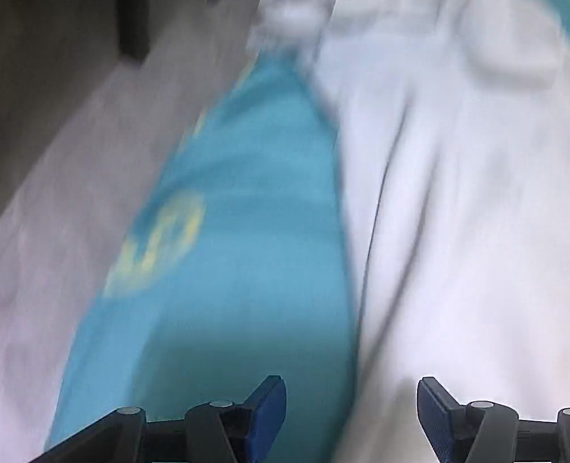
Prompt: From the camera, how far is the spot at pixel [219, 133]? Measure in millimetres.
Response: I'd say 267 millimetres.

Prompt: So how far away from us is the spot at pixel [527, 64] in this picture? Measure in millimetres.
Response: The camera is 294 millimetres from the spot at pixel [527, 64].

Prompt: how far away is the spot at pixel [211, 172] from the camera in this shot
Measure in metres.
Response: Somewhere near 0.246 metres.

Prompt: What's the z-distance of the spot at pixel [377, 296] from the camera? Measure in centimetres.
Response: About 21.1 centimetres from the camera.

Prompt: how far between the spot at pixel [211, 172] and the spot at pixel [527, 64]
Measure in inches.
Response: ~10.6 inches

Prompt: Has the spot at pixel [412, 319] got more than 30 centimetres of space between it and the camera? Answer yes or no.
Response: no

